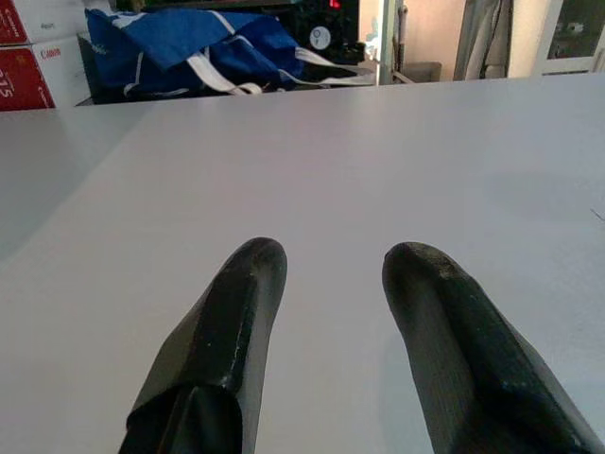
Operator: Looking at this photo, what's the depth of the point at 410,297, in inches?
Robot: 3.4 in
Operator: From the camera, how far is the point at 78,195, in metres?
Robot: 0.356 m
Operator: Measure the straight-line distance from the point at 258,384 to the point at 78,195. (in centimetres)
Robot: 35.3 cm
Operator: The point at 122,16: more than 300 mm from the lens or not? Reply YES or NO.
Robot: YES
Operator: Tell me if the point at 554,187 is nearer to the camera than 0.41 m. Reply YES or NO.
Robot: YES
